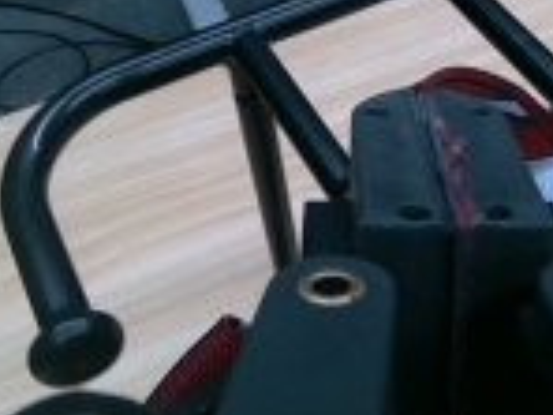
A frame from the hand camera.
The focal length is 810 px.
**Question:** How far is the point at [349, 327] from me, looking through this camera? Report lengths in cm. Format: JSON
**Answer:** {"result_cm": 6.7}

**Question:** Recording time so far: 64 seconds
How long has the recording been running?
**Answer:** 64 seconds

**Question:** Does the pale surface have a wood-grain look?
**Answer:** Yes, it does.

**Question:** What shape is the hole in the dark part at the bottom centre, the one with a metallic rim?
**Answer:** The hole is round.

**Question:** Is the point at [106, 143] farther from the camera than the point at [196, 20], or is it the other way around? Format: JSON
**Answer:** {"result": "point at [196, 20]"}

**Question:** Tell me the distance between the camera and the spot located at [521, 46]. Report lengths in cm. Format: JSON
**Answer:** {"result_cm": 14.0}

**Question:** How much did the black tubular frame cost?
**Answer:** I can't tell its price from a photo.

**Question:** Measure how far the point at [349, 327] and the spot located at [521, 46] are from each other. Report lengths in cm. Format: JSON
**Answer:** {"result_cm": 9.1}

